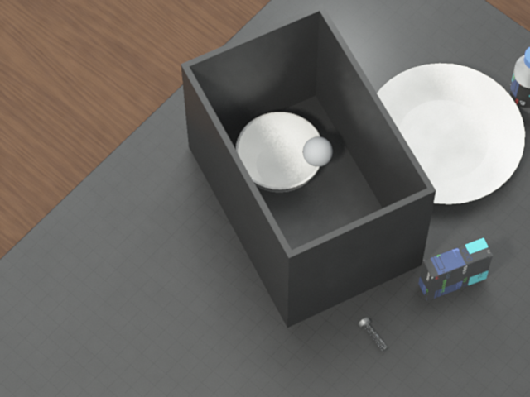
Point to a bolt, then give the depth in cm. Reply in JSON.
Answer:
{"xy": [372, 332], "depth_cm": 218.5}

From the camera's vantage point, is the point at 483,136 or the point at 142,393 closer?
the point at 142,393

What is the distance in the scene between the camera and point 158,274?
2235 millimetres

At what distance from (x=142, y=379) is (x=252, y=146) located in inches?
14.10

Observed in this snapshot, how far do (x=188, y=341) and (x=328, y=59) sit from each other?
1.350ft

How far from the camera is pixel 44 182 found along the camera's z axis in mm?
3217

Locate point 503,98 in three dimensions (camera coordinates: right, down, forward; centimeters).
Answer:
(32.9, -13.7, 232.7)

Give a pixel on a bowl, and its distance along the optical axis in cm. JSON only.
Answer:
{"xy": [277, 151], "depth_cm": 230.8}

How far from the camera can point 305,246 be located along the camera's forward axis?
6.595 ft

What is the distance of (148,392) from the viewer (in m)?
2.16

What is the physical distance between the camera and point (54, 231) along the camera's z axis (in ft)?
7.43

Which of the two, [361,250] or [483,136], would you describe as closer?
[361,250]

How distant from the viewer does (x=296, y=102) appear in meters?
2.34

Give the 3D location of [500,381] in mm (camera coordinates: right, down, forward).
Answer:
(302, 235, 2166)

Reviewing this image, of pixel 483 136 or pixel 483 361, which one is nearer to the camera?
pixel 483 361

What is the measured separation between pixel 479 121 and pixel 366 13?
0.23 m

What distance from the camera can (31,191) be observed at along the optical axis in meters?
3.21

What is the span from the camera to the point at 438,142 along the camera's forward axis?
2317mm

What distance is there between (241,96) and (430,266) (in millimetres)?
344
